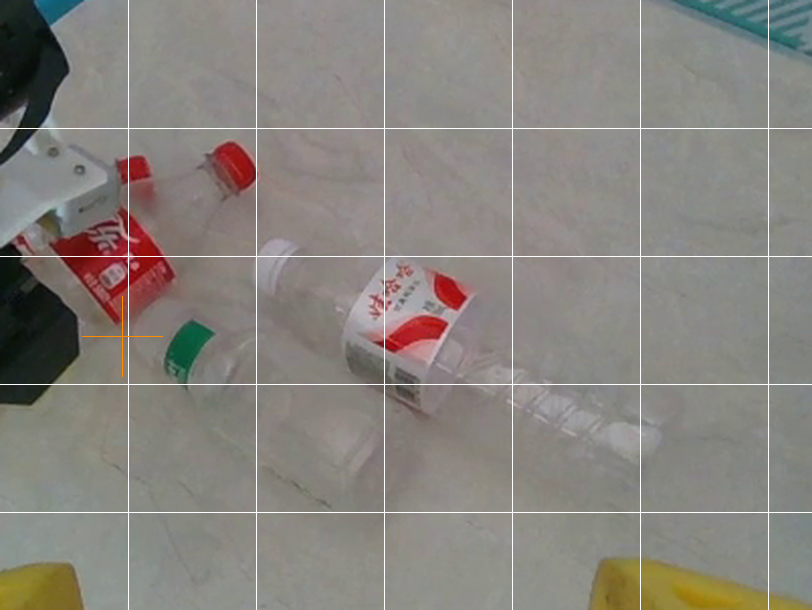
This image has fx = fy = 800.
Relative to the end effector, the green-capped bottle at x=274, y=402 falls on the left.
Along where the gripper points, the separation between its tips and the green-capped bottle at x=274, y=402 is 10.0 in.
